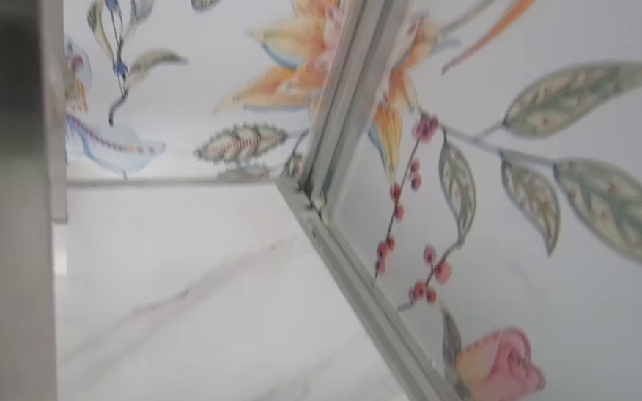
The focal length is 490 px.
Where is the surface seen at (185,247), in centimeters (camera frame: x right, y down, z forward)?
(-11.3, 3.6, 40.2)

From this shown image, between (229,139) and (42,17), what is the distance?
46.1cm

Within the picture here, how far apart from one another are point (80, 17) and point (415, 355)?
15.61 inches

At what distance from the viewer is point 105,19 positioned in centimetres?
41.3

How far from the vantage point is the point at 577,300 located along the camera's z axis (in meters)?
0.363

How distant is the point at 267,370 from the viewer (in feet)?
1.091

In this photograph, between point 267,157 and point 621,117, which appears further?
point 267,157

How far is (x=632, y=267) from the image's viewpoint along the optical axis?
13.27 inches

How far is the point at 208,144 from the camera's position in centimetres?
52.5

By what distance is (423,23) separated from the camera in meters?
0.472

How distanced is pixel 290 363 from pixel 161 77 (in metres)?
0.283

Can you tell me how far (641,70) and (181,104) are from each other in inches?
13.30

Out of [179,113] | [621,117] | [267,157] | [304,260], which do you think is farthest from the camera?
[267,157]

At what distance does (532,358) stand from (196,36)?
1.164ft

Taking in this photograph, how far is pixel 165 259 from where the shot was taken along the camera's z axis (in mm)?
383

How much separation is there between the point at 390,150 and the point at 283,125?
115mm

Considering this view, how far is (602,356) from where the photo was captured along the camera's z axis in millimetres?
350

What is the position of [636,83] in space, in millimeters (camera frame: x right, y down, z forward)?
(156, -57, 337)

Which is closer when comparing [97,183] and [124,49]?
[124,49]

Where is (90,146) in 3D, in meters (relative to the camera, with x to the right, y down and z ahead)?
(-0.233, -0.055, 0.463)

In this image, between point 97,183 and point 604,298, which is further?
point 97,183

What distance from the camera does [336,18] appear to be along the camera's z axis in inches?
19.81

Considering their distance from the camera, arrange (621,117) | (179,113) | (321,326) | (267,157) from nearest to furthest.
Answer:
1. (621,117)
2. (321,326)
3. (179,113)
4. (267,157)
